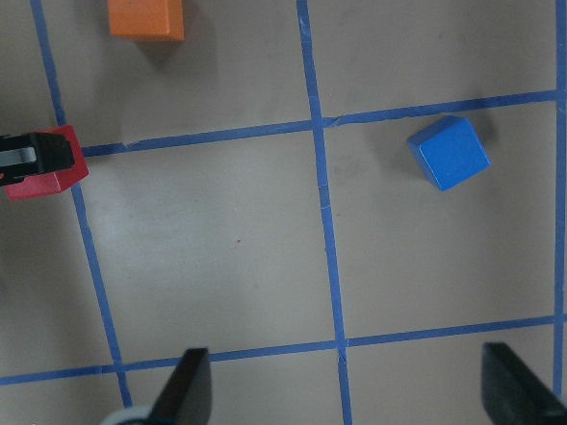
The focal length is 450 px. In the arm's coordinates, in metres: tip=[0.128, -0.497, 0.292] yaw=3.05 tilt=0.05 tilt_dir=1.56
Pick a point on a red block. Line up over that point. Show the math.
Red block: pixel (56, 182)
Going straight down, the gripper lands at: (321, 205)
Offset right in the image ≈ -0.217 m
Offset up in the image ≈ 0.040 m
Image right, in the arm's axes = (cos(yaw), sin(yaw)) = (cos(3.05), sin(3.05)) = (-0.996, 0.091)
Image up, in the arm's axes = (-sin(yaw), cos(yaw)) = (-0.091, -0.996)
Move = offset right · image right + offset up · image up = -0.217 · (-0.996, 0.091) + 0.040 · (-0.091, -0.996) = (0.212, -0.060) m
New position = tip + move = (0.128, -0.497) + (0.212, -0.060) = (0.340, -0.557) m
Distance to move = √(0.212² + (-0.060)²) = 0.220 m
Lined up already (within 0.02 m)? 0.220 ≥ 0.02, so no
